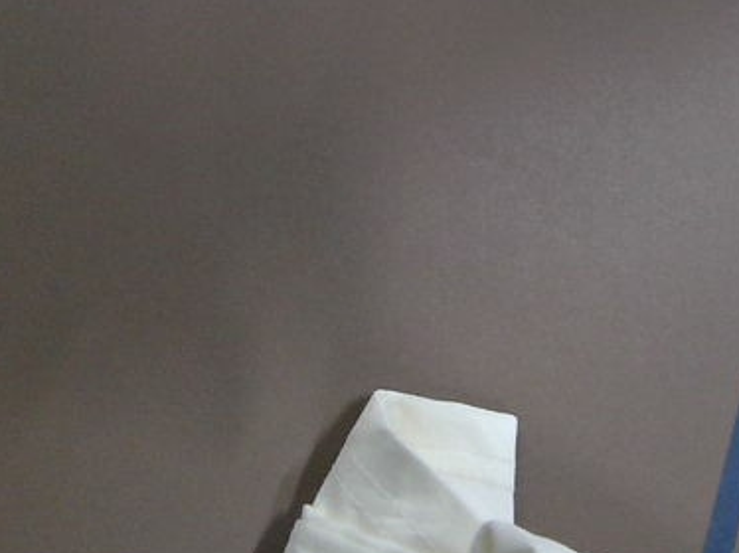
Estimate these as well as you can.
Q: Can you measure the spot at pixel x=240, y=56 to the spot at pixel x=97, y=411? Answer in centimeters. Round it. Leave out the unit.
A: 9
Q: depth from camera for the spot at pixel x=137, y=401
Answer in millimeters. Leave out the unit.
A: 218
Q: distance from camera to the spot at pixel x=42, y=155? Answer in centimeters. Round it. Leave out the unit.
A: 22
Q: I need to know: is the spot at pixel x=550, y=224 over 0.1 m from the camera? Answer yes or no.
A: Yes.
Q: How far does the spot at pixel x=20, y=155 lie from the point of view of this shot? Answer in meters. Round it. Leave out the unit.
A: 0.22
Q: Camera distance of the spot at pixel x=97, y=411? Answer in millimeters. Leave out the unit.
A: 215
